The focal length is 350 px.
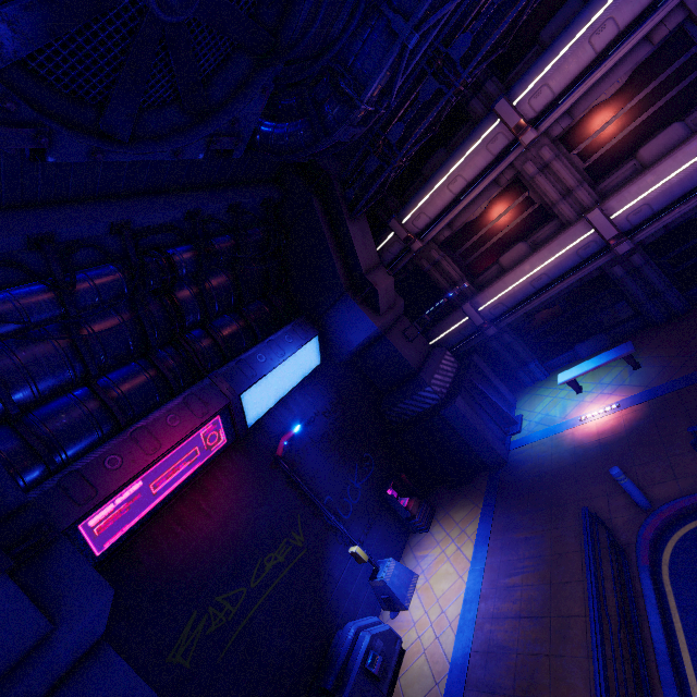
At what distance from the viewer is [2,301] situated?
632 centimetres

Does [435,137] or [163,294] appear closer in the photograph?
[163,294]

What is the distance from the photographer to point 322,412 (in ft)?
44.0

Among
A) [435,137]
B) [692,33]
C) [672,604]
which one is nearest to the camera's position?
[672,604]

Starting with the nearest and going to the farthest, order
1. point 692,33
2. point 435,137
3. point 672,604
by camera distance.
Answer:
point 672,604
point 692,33
point 435,137

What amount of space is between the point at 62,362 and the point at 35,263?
2.06 meters

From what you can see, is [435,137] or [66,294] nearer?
[66,294]

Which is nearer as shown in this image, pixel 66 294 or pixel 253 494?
pixel 66 294

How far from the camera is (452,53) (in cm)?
913

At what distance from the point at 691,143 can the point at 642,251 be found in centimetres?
315

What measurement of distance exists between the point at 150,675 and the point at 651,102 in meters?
19.5

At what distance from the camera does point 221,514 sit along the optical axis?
948 cm

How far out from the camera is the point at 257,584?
9141 millimetres

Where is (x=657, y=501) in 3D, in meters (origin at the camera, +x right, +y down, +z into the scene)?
(6.56, 3.25, 7.41)

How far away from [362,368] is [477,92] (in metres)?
10.6

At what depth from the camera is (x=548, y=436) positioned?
1168 cm

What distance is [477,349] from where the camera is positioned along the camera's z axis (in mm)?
16250

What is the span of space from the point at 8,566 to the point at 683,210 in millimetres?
16809

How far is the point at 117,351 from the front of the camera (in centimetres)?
845

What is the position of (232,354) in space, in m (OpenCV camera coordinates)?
(-3.89, 0.20, 11.70)

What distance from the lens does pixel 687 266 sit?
38.2 feet

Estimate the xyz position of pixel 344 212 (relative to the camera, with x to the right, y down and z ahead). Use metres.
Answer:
(-0.13, -4.73, 12.16)

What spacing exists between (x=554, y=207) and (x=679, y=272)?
4642mm
